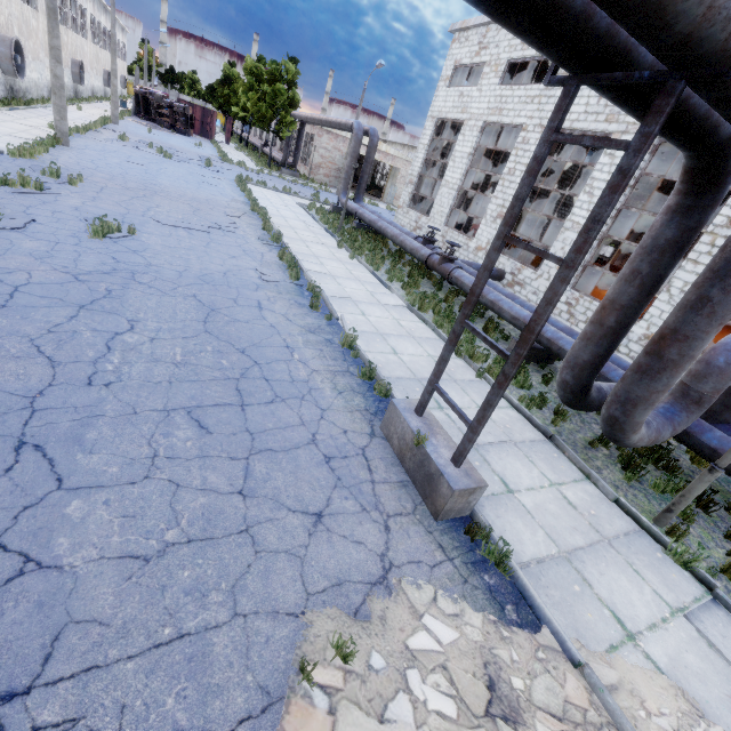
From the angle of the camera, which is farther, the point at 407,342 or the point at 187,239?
the point at 187,239

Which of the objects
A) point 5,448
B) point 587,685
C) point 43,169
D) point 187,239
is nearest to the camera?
point 587,685

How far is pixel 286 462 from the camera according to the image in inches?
186

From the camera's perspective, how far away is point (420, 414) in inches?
213

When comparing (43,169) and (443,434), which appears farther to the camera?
(43,169)

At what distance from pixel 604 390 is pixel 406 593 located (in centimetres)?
559

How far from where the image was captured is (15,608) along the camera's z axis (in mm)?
2717

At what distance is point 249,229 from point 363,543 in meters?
13.2

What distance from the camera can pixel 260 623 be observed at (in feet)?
10.2

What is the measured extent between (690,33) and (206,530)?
216 inches

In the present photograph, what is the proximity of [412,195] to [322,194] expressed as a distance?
1091 cm

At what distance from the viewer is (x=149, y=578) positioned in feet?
10.3

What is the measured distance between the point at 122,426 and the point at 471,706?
4.53 metres

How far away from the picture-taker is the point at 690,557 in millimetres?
5520

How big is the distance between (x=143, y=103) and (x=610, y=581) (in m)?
54.6

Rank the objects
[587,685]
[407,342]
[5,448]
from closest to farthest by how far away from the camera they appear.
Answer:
[587,685], [5,448], [407,342]

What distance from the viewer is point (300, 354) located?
7.16 meters

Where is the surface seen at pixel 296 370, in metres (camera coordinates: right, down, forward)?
(-1.25, 0.09, 6.62)

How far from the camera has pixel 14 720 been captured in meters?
2.27

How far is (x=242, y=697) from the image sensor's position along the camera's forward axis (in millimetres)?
2678

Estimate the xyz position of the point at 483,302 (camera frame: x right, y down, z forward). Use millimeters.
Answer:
(3813, -2045, 11789)

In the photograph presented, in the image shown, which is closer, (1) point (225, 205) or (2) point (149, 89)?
(1) point (225, 205)

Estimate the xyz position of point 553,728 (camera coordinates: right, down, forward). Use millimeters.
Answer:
(1543, 2979, 3002)
